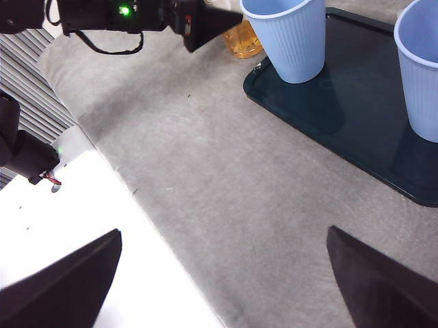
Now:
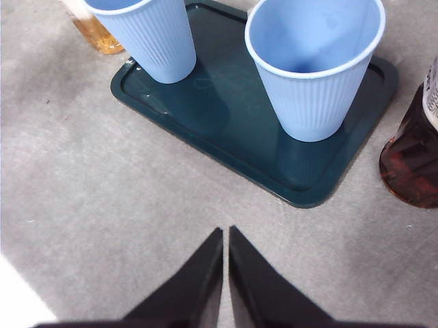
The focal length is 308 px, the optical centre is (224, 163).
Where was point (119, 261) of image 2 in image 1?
[240, 230]
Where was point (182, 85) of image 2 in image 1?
[308, 85]
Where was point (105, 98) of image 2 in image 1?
[236, 94]
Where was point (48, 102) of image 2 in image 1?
[189, 96]
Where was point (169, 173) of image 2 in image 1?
[290, 162]
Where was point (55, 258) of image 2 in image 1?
[187, 220]
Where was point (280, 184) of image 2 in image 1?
[406, 181]
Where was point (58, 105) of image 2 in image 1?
[197, 99]
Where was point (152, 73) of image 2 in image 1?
[282, 73]
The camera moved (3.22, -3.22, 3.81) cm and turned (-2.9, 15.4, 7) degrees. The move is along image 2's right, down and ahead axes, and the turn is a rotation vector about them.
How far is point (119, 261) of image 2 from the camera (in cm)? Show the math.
In image 1: (240, 230)
Lens distortion: small
With the camera's turn undone = (240, 230) rotated by (2.9, -15.4, -7) degrees = (164, 218)
Parallax in x = 164 - 119 = 45 px
Pixels from centre = 164 - 224 = -60 px
Depth = (focal length × move right - pixels from centre × move ahead) / parallax = (308 × 3.22 - (-60) × 3.81) / 45 = (991.76 - (-228.6)) / 45 = 1220.36 / 45 = 27.1 cm
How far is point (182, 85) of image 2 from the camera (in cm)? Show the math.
In image 1: (308, 85)
Lens distortion: small
With the camera's turn undone = (308, 85) rotated by (2.9, -15.4, -7) degrees = (213, 66)
Parallax in x = 213 - 182 = 31 px
Pixels from centre = 213 - 224 = -11 px
Depth = (focal length × move right - pixels from centre × move ahead) / parallax = (308 × 3.22 - (-11) × 3.81) / 31 = (991.76 - (-41.91)) / 31 = 1033.67 / 31 = 33.3 cm
